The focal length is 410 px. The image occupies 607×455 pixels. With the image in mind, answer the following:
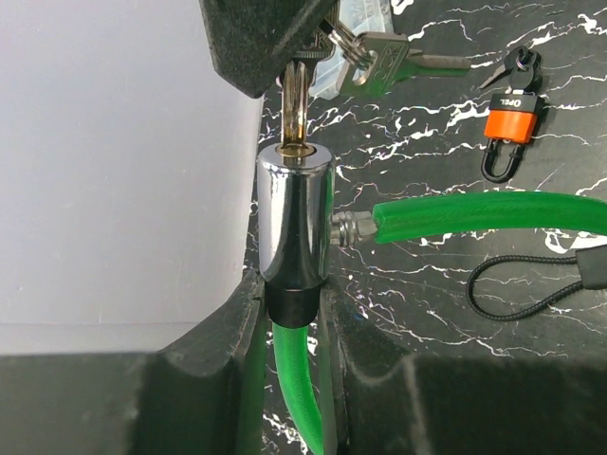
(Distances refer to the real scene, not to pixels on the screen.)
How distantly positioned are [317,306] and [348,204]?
446 mm

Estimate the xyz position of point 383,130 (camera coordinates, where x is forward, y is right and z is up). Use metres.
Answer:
(0.529, 0.103, 0.125)

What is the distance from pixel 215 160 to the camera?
2.351 feet

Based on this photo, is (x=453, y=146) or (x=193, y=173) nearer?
(x=453, y=146)

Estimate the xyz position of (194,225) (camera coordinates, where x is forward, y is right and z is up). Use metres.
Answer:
(0.698, -0.185, 0.004)

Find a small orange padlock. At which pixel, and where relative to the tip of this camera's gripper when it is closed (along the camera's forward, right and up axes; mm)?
[511,123], offset (240, 201, 117)

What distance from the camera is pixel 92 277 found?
597 millimetres

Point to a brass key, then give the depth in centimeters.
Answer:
[293, 95], 9.9 centimeters

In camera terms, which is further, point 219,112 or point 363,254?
point 219,112

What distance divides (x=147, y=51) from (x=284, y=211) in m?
0.63

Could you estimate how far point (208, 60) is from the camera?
0.70 meters

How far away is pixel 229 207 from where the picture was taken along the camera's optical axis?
0.74 metres

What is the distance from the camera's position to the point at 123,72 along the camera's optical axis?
60.8cm

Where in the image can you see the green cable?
(530, 213)

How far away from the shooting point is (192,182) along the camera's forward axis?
2.264 feet

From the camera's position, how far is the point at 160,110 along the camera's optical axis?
25.54 inches

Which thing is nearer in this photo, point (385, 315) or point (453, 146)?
point (453, 146)

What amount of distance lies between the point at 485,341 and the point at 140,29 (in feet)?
2.08

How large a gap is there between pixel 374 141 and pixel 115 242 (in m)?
0.41

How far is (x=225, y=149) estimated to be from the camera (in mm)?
728
